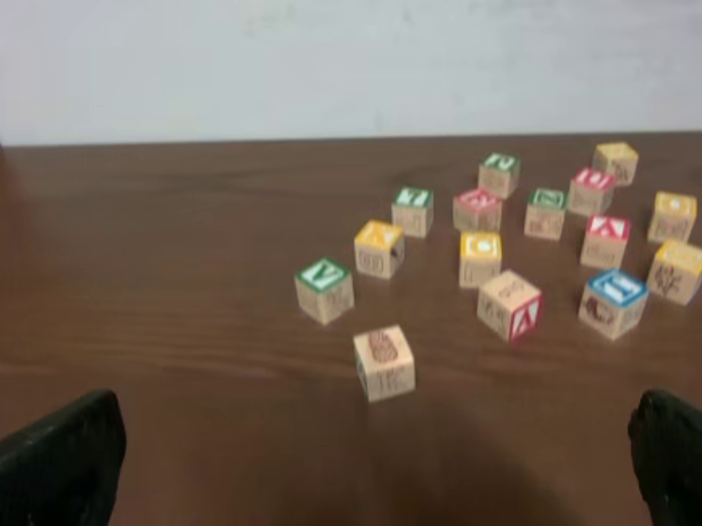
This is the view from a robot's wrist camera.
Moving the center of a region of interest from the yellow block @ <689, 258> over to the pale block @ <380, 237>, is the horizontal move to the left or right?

left

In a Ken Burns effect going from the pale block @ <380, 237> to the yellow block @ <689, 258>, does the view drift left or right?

right

